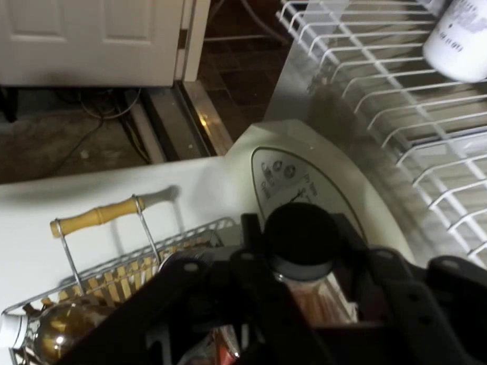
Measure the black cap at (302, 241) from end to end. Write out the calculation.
Real span ≈ 2.8 cm
Opposite edges: (266, 241), (340, 241)
Span in pixels = 340 − 266 = 74 px
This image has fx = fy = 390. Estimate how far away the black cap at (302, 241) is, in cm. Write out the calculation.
Depth = focal length × real span / span in pixels = 390 × 2.8 / 74 = 14.8 cm
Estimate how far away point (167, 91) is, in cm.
207.5
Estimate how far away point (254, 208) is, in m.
0.64
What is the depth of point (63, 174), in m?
1.83
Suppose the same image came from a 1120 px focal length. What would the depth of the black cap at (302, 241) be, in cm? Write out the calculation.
Depth = focal length × real span / span in pixels = 1120 × 2.8 / 74 = 42.4 cm
